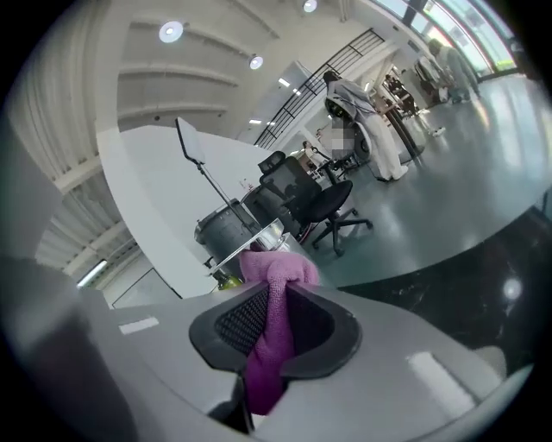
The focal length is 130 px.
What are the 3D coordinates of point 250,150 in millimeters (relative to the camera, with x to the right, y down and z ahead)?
(-676, -1695, 2991)

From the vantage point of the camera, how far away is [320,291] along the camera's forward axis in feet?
0.273

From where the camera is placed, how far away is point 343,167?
2986 millimetres

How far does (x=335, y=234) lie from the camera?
117.1 cm

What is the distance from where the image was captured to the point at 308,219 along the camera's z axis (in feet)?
3.588

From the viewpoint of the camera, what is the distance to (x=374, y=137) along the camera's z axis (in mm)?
1085

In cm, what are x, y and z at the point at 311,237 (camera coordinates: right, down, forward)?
(45.0, 25.3, 167.6)

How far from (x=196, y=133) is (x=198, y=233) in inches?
37.64

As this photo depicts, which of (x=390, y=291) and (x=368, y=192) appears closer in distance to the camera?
(x=390, y=291)

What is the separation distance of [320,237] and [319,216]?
465mm

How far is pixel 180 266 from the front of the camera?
697mm

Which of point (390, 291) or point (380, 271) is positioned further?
point (380, 271)

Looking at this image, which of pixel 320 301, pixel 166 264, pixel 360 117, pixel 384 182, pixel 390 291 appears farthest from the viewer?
pixel 384 182

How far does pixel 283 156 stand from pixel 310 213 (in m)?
0.744

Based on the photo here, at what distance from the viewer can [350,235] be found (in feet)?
3.838

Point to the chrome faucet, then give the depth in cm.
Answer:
[268, 236], 13.8 cm

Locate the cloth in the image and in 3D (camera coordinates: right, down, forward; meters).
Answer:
[273, 323], at (-0.003, 0.089, 0.094)

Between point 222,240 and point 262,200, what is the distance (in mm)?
827

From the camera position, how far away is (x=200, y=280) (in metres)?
0.736
